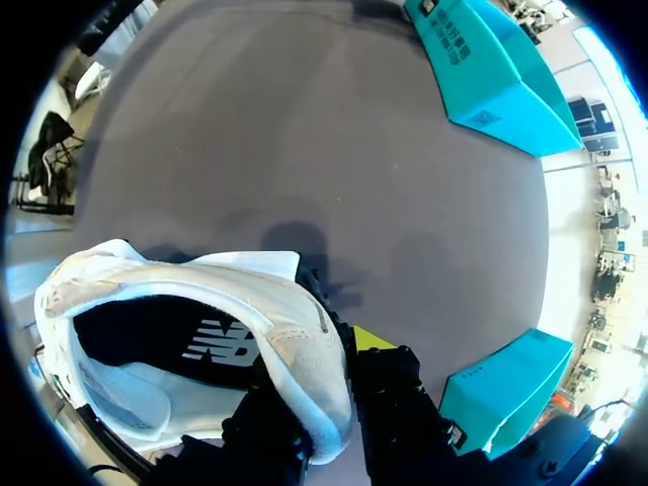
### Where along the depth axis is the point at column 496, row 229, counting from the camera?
0.271 m

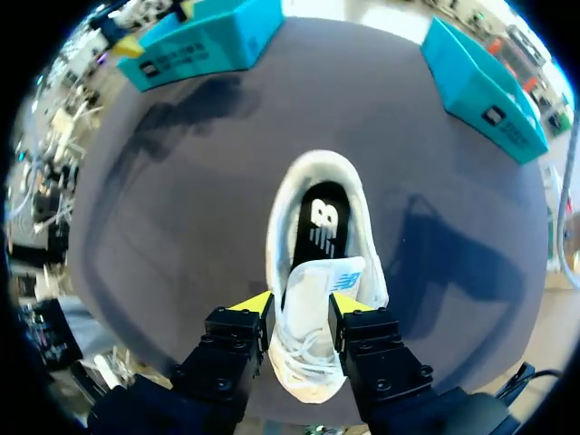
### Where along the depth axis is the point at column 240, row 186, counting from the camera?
0.248 m

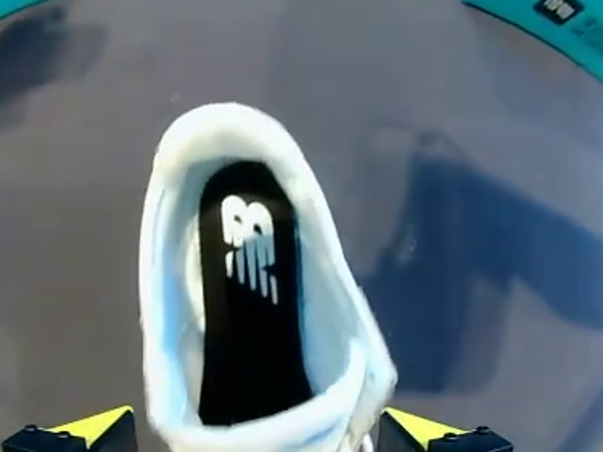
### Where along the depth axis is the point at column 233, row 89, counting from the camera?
0.236 m

